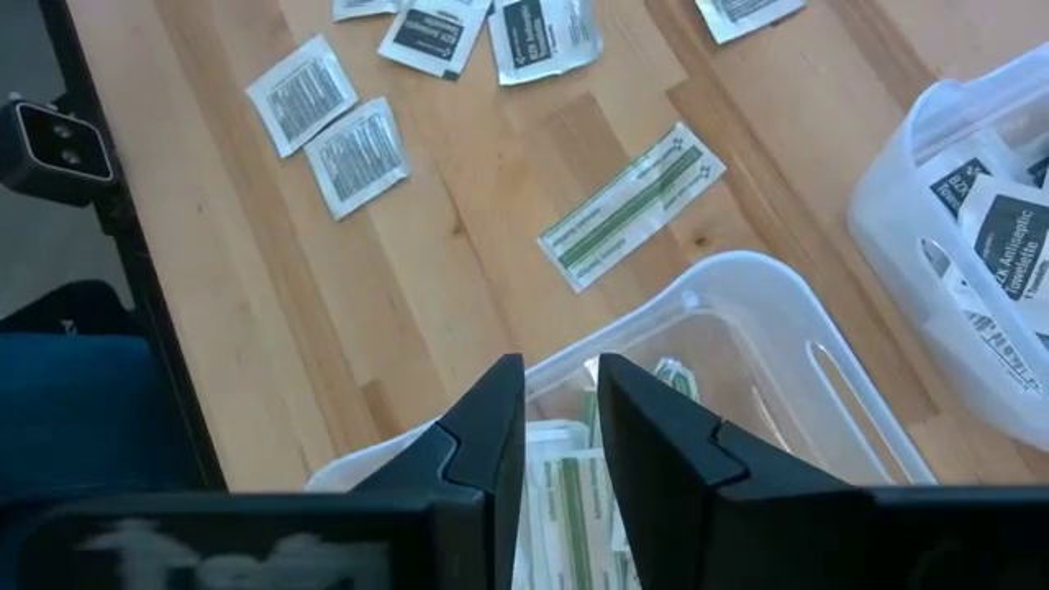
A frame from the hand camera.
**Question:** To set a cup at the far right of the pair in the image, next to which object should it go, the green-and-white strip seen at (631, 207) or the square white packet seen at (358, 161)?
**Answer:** The green-and-white strip

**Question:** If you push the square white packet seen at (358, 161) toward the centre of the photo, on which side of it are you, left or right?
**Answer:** Left

